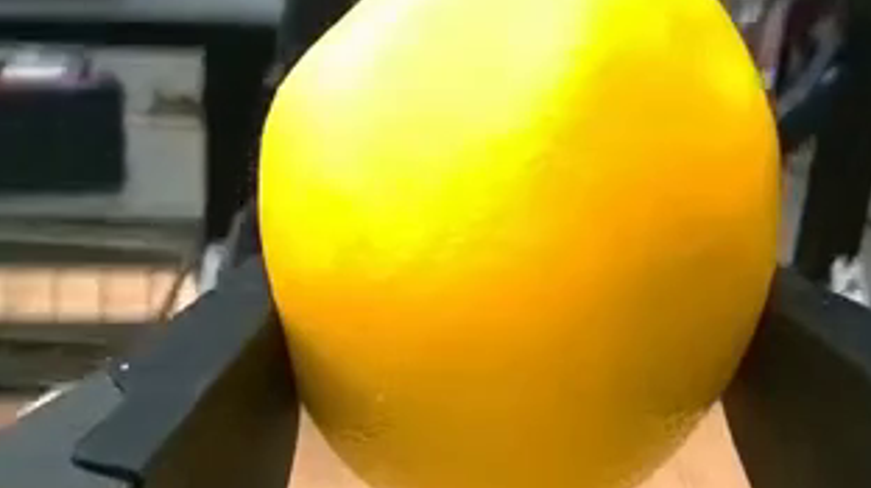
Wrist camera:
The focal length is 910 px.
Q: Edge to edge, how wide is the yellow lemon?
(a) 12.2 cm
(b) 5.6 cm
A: b
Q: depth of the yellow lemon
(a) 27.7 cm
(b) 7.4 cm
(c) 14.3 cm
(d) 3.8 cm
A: b
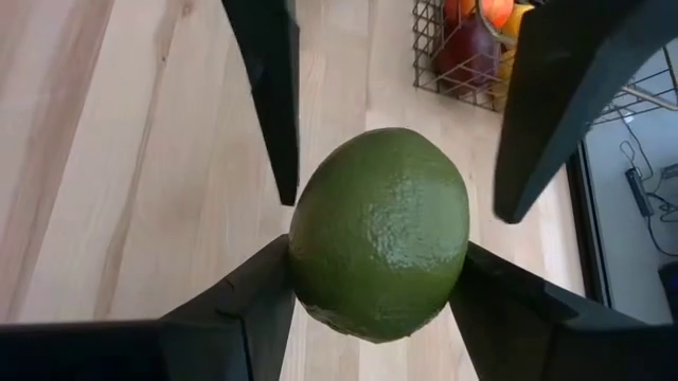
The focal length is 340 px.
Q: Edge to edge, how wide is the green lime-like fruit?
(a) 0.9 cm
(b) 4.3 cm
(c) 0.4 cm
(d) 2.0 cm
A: b
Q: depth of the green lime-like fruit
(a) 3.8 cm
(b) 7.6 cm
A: b
